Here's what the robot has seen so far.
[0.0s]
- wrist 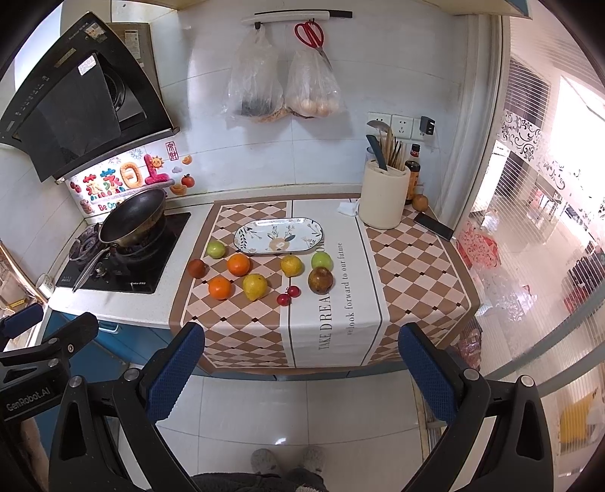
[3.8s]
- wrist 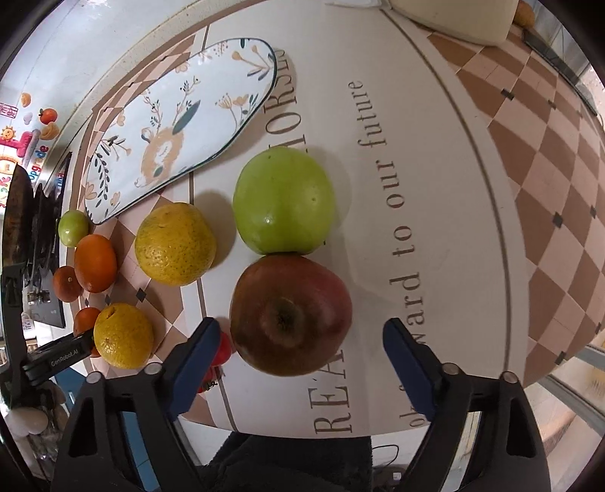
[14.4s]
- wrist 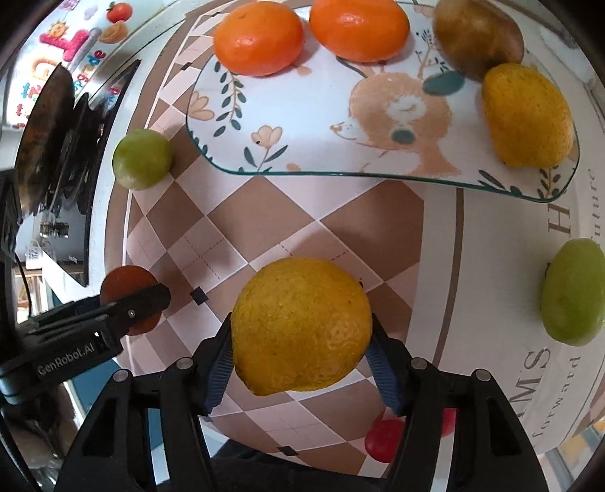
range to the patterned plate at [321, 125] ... 12.2 cm
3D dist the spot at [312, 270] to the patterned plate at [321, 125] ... 8.7 cm
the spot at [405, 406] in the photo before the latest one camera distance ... 12.8 cm
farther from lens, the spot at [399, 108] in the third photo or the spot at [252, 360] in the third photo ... the spot at [399, 108] in the third photo
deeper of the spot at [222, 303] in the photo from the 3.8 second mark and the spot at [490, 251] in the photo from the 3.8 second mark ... the spot at [222, 303] in the photo from the 3.8 second mark
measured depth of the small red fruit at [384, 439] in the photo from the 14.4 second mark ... 10.1 cm
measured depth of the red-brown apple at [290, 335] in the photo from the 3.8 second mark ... 9.2 cm
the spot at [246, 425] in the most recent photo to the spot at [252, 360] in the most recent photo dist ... 12.3 cm
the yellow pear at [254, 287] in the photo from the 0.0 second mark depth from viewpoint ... 56.6 cm
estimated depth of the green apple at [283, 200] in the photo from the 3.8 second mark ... 10.5 cm
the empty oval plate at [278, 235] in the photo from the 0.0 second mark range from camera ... 75.0 cm
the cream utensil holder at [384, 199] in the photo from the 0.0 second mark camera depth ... 68.0 cm
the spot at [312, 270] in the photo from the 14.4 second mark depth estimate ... 9.8 cm
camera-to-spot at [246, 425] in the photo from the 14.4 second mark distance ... 15.4 cm
